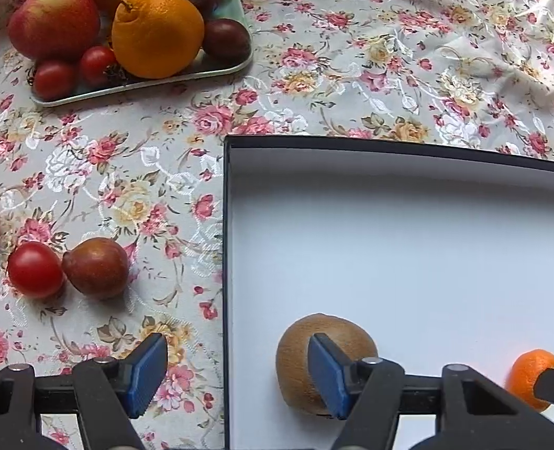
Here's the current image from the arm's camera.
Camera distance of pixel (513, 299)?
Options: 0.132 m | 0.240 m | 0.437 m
0.240 m
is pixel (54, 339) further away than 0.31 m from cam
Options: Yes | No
No
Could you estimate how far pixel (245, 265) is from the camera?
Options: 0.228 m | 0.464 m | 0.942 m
0.228 m
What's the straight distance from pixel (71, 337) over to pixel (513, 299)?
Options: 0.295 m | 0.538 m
0.295 m
